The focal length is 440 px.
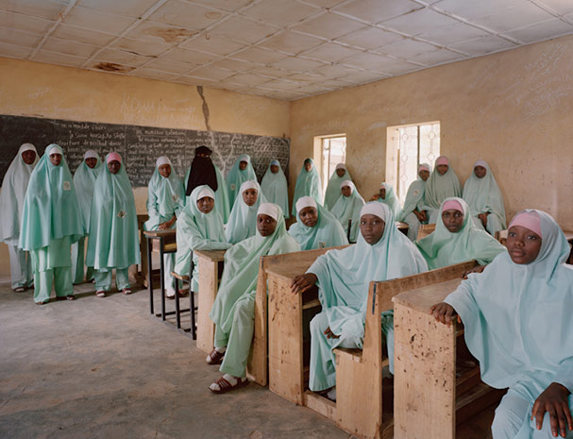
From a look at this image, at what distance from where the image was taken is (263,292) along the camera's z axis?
2984 mm

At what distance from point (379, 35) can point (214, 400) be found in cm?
420

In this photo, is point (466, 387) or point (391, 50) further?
point (391, 50)

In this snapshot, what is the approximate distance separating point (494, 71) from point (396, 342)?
15.9 feet

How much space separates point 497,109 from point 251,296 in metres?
4.41

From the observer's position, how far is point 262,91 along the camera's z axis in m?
8.06

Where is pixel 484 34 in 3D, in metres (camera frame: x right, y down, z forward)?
(2.25, -2.10, 4.95)

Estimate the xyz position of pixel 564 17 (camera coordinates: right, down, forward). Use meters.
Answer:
(2.83, -2.06, 4.45)

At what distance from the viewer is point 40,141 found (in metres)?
6.20

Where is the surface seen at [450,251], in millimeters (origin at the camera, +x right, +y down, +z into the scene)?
(1271, 248, 3375)

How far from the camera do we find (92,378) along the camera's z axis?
3119mm

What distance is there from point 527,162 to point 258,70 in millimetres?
3928

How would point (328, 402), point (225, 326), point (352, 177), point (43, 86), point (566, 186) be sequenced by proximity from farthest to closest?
point (352, 177), point (43, 86), point (566, 186), point (225, 326), point (328, 402)

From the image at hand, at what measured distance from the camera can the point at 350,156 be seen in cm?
775

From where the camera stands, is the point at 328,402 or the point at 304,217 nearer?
the point at 328,402

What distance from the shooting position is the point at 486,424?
2492 millimetres

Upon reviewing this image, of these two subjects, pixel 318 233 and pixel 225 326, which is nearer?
pixel 225 326

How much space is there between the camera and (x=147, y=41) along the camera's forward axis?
17.1ft

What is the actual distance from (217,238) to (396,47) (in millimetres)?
3265

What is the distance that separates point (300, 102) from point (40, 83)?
4.60m

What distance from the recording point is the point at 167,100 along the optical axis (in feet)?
24.0

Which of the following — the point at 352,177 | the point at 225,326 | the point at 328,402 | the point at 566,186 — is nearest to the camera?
the point at 328,402

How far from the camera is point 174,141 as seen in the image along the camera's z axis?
7.41 meters
